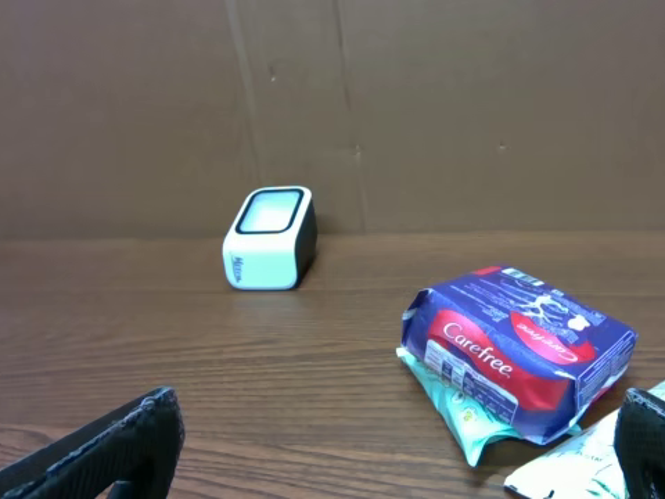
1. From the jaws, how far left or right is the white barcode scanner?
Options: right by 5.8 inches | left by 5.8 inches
left by 5.8 inches
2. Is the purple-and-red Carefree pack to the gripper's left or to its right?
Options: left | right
right
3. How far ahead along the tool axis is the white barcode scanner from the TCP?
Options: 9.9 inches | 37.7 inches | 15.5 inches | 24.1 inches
15.5 inches
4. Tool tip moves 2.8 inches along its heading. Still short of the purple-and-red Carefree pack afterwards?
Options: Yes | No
Yes
